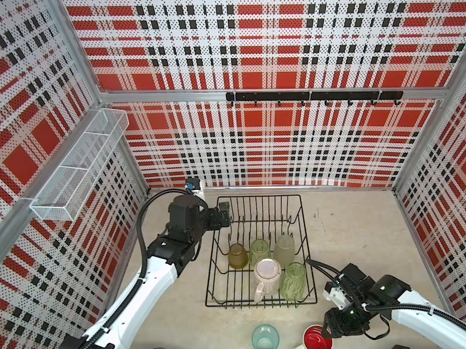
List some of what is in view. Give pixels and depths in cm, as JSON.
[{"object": "clear green glass tumbler", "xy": [293, 279], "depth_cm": 78.6}, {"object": "teal glass cup", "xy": [265, 338], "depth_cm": 81.6}]
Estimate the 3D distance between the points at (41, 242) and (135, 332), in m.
0.44
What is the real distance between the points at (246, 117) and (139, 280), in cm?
73.2
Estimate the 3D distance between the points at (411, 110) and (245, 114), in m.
0.61
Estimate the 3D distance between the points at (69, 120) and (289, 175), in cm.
85.5
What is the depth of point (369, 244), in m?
1.04
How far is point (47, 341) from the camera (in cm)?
70.6
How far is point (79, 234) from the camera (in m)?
0.83
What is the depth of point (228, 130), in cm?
105.4
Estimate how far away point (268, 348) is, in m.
0.80
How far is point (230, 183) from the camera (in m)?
1.28
